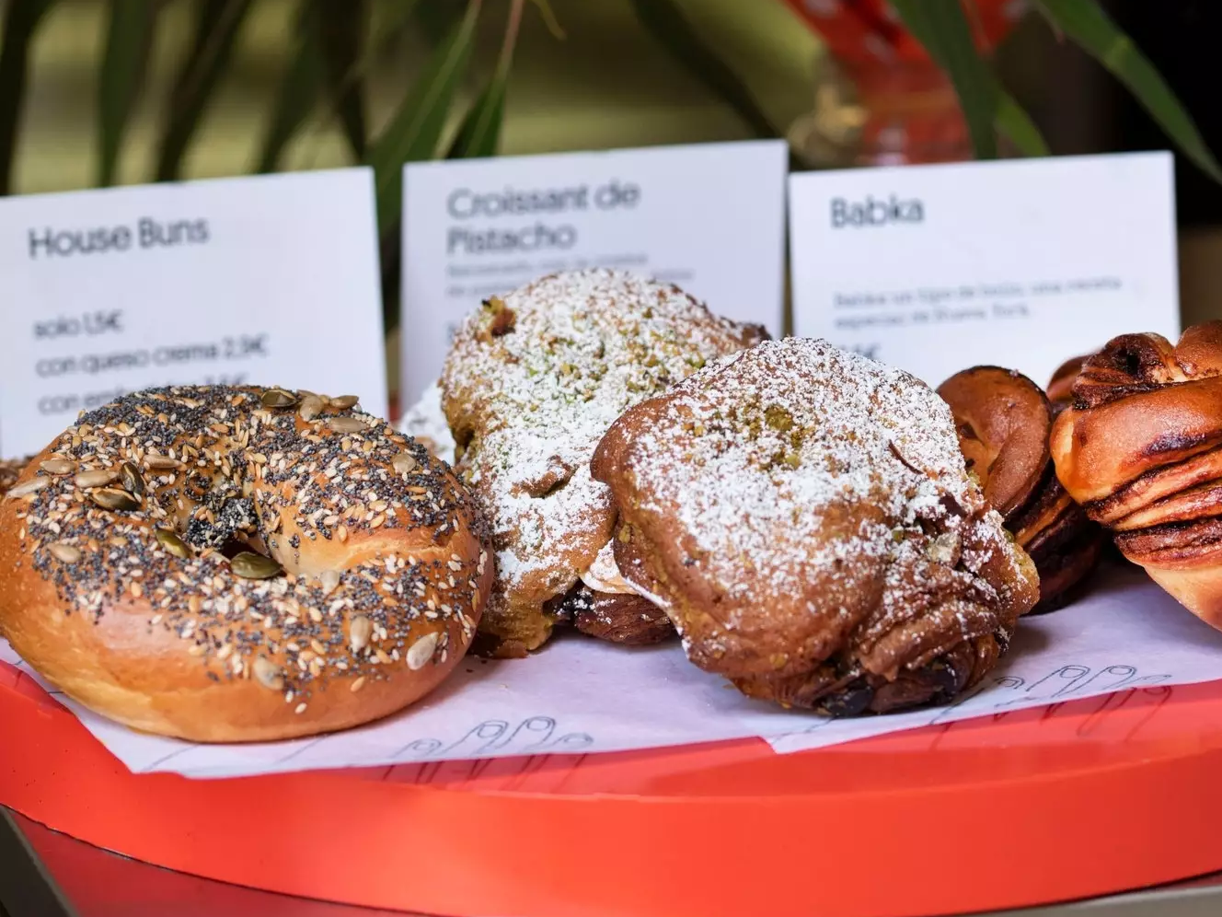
Input: I want to know how far the white menu card at pixel (x=986, y=258) is from the camera. A rough figure will do. Don't use digits.
Output: one hundred one centimetres
Input: More than 5 centimetres wide: is that true of the pastry on tray at pixel (x=816, y=530)?
Output: yes
Input: what length is the white menu card at pixel (x=986, y=258)
A rough figure will do. Don't use digits.
Output: eleven centimetres
